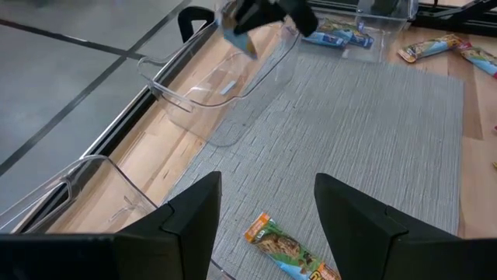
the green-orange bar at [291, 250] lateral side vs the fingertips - right
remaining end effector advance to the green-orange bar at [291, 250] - 14 centimeters
